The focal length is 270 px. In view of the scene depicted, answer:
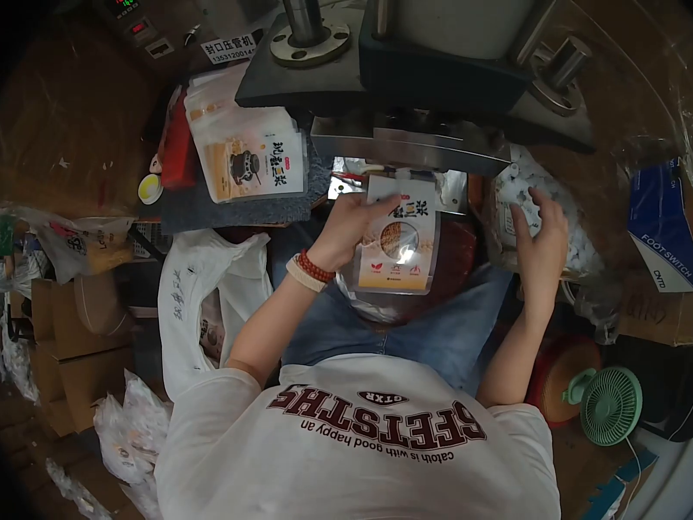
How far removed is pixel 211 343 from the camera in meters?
0.651

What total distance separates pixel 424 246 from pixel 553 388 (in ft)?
2.313

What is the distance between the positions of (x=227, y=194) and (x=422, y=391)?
0.410m

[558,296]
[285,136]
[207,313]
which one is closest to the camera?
[285,136]

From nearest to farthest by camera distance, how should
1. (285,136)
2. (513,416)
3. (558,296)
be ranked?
(513,416) → (285,136) → (558,296)

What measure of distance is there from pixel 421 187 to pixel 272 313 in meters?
0.256

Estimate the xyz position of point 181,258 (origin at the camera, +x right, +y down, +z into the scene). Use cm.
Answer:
(-32.9, -0.5, 45.5)

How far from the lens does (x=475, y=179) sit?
0.376 m

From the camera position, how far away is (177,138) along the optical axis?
14.75 inches

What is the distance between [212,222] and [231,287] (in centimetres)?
24.9

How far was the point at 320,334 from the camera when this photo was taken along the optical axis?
1.674ft

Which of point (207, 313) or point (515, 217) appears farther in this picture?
point (207, 313)

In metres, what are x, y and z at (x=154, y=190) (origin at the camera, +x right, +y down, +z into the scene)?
(-0.380, -0.138, 0.413)

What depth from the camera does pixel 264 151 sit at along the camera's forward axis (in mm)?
382

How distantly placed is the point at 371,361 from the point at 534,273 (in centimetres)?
25.1

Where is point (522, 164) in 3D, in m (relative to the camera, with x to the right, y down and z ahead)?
(0.273, -0.155, 0.334)

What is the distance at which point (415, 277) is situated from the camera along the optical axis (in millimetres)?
353

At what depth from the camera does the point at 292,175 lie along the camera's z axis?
39.9cm

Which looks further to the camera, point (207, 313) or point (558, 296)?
point (558, 296)

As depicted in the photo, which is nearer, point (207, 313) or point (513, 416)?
point (513, 416)

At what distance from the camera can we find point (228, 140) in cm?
37.4

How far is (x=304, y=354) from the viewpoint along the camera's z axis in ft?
1.671

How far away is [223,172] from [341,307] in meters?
0.354
